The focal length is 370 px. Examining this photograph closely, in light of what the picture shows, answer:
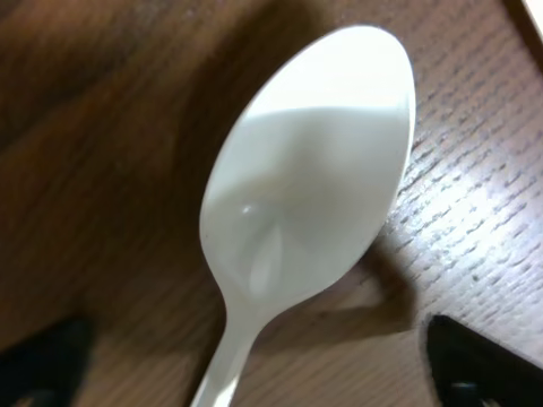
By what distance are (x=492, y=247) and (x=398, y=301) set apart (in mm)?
28

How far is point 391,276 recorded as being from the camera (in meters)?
0.097

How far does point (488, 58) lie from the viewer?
3.17 inches

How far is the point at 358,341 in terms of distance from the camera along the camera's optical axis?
0.104m

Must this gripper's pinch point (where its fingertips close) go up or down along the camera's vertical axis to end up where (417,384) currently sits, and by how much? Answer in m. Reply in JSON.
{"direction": "down", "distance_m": 0.021}

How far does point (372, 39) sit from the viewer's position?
0.066 meters

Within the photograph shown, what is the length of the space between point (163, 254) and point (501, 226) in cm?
8.5

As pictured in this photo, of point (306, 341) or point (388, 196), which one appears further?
point (306, 341)

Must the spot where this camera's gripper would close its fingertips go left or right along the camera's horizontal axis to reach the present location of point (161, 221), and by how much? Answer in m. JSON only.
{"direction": "left", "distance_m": 0.020}

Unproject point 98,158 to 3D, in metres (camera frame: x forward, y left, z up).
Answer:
(0.079, 0.038, 0.010)

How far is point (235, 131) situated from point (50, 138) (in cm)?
4.1

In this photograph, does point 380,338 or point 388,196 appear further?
point 380,338

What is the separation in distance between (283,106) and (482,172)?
5.3 centimetres

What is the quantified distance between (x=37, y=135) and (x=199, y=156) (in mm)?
35

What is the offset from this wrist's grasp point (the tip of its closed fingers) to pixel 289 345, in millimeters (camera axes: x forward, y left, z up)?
(7, -10, -5)

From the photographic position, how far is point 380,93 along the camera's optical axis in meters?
0.070

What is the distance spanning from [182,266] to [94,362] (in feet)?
0.129

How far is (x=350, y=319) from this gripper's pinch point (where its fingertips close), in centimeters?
2.8

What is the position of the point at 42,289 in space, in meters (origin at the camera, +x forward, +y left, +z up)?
(0.089, 0.058, -0.022)

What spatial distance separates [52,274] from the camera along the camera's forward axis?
8.8 centimetres

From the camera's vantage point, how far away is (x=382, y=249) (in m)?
0.094

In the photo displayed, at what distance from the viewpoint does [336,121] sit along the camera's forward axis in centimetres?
7.2

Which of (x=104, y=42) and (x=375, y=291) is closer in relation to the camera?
(x=104, y=42)

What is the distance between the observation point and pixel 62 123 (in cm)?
7.6

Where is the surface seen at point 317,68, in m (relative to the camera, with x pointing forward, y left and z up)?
(0.067, -0.008, 0.025)
